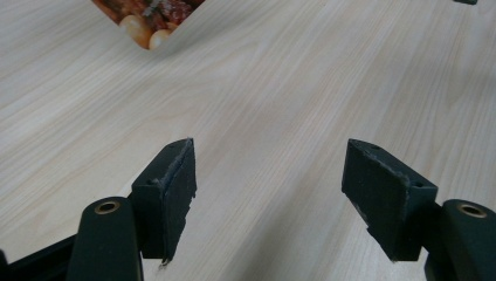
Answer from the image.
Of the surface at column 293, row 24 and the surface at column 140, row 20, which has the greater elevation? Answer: The surface at column 140, row 20
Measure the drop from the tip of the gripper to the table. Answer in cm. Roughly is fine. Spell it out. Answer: Five centimetres
